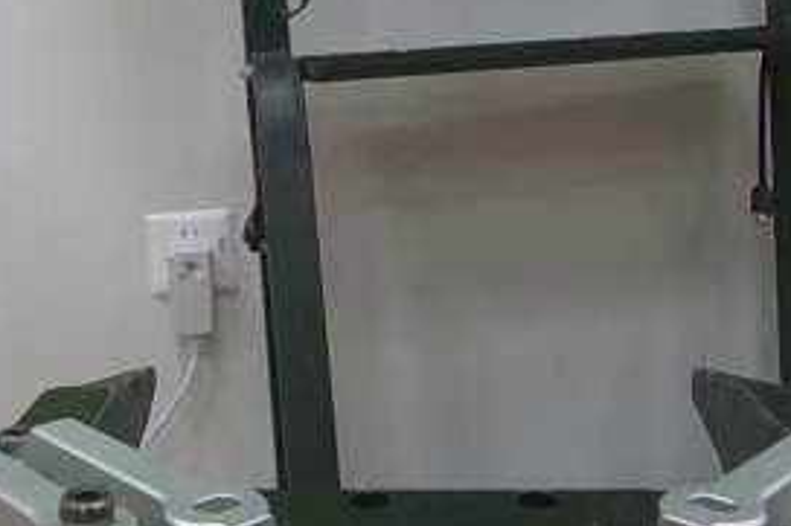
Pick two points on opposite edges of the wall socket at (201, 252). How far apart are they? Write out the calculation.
True size ≈ 9.1 cm
Opposite edges: (146, 252), (237, 252)
Size in pixels = 237 - 146 = 91 px
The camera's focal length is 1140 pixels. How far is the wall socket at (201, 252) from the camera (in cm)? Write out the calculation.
Distance from the camera = focal length × true size / size in pixels = 1140 × 9.1 / 91 = 114.0 cm
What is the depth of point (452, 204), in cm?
120.3
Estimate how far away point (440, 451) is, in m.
1.224
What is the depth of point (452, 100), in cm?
119.2
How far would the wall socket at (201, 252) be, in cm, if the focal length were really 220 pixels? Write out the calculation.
Distance from the camera = focal length × true size / size in pixels = 220 × 9.1 / 91 = 22.0 cm
